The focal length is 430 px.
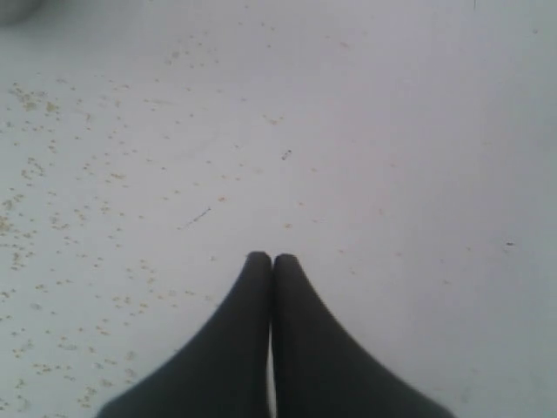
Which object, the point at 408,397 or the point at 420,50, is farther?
the point at 420,50

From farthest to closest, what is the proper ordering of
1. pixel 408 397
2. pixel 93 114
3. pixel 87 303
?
pixel 93 114 > pixel 87 303 > pixel 408 397

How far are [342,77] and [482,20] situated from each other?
0.101m

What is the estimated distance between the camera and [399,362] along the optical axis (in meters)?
0.241

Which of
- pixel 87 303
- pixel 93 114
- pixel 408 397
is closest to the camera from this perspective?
pixel 408 397

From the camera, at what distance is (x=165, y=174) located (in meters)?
0.261

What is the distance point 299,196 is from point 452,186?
93 millimetres

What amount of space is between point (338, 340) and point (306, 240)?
177 mm

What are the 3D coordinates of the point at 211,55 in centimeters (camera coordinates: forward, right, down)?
(27.8, -4.3, -8.8)

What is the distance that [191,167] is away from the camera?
26.2 cm

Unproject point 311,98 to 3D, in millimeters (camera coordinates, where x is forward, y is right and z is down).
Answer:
(272, 21, -59)

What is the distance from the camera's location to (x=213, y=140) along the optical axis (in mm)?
266

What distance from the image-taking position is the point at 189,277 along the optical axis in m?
0.249

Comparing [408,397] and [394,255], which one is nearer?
[408,397]

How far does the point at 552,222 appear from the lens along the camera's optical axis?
0.257 metres

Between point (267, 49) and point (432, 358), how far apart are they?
0.211 metres

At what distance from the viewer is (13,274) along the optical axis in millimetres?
248

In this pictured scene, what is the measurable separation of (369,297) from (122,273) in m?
0.143

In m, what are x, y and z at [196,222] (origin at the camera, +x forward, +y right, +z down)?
(0.255, -0.048, 0.018)

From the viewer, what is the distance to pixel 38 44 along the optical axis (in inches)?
10.99

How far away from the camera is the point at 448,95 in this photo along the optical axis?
0.895 ft

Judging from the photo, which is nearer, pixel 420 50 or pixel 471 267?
pixel 471 267

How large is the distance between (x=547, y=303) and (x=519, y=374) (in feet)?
0.142
